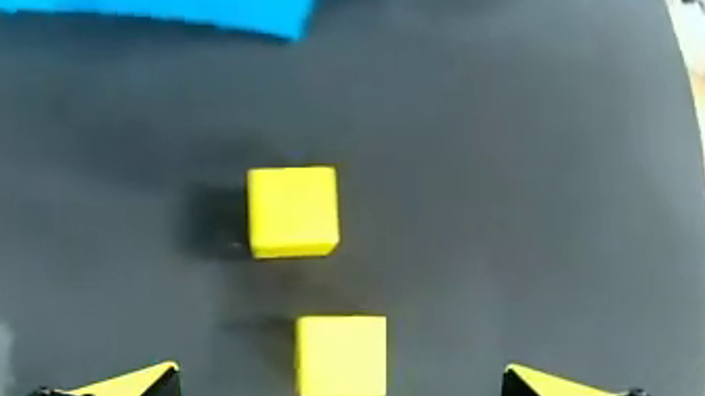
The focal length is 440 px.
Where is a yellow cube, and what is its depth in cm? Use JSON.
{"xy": [340, 348], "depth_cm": 15.2}
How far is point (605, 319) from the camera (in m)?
0.20
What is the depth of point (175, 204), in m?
0.19
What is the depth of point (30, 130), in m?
0.18
